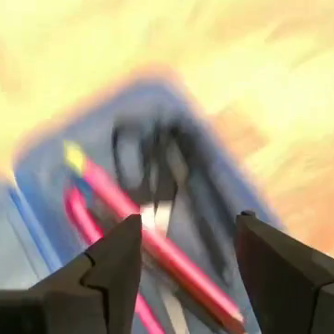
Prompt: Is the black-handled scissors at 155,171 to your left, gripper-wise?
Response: yes

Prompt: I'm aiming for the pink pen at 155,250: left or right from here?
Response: left

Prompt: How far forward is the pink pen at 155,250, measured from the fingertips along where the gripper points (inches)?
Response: roughly 3.4 inches

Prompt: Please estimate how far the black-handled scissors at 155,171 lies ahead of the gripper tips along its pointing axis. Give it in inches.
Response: roughly 4.7 inches

